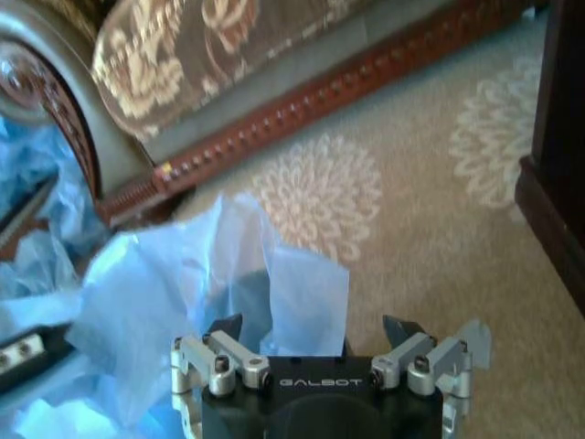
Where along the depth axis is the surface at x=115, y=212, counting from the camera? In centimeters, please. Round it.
That's 95 centimeters.
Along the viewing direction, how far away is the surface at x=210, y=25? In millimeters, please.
I'd estimate 619 millimeters.
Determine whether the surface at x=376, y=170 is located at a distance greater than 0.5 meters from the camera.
Yes.
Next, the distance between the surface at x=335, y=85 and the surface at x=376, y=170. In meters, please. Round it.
My estimate is 0.19 meters.
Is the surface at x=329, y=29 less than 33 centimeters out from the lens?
No.
